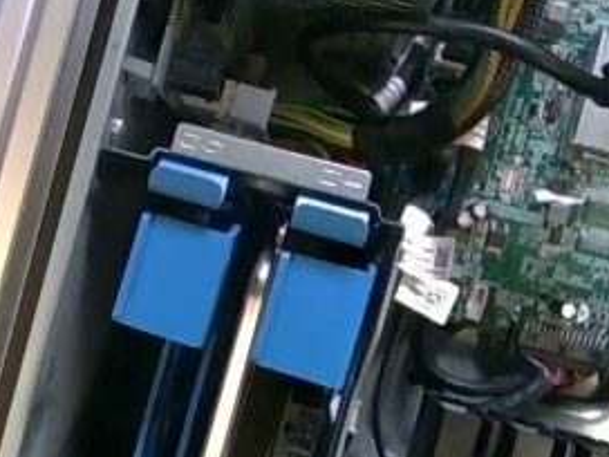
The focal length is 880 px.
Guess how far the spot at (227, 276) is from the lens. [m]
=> The depth is 0.202m.
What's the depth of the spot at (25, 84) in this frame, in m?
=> Its depth is about 0.359m.
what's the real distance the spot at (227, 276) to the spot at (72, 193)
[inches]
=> Approximately 1.6in.
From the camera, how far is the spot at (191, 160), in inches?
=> I'd estimate 7.8in.
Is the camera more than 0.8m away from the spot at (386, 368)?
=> nope
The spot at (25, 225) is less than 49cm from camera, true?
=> yep
